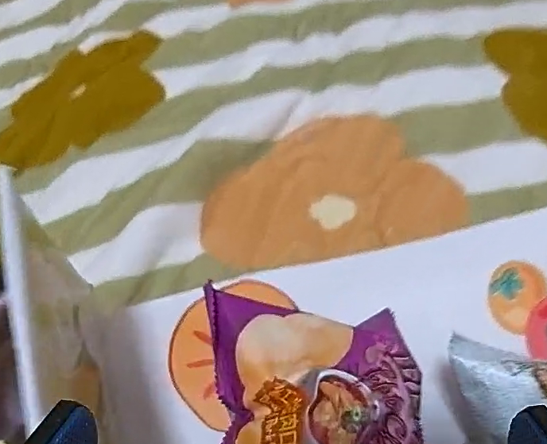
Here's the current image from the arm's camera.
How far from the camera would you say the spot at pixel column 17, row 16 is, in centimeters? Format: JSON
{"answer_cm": 76.8}
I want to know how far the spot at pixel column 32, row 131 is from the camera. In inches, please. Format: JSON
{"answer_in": 23.7}
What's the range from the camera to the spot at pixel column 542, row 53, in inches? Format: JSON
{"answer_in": 24.3}
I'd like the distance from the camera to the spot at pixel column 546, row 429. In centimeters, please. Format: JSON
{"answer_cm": 8.5}
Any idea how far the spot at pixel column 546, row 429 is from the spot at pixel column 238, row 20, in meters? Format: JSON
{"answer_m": 0.713}
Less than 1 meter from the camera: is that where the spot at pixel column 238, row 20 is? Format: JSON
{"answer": true}
